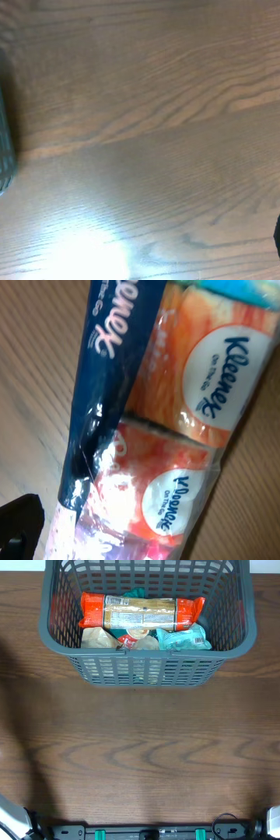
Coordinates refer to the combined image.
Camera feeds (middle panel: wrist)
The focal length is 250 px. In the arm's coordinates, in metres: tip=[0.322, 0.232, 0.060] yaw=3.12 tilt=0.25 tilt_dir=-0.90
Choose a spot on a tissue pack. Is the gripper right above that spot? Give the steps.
Tissue pack: at (170, 413)
Where the gripper would land: (168, 486)
Error right in the image ≈ 0.000 m
Error up in the image ≈ 0.033 m
Image right, in the arm's axes = (cos(yaw), sin(yaw)) = (cos(3.12), sin(3.12)) = (-1.000, 0.022)
Image up, in the arm's axes = (-sin(yaw), cos(yaw)) = (-0.022, -1.000)
Move = error right * image right + error up * image up = 0.000 * (-1.000, 0.022) + 0.033 * (-0.022, -1.000) = (-0.001, -0.033) m
Target = tip + move = (0.322, 0.232) + (-0.001, -0.033) = (0.321, 0.199) m
Distance to move = sqrt((-0.001)^2 + (-0.033)^2) = 0.033 m
Lined up (within 0.02 m)? 0.033 >= 0.02, so no
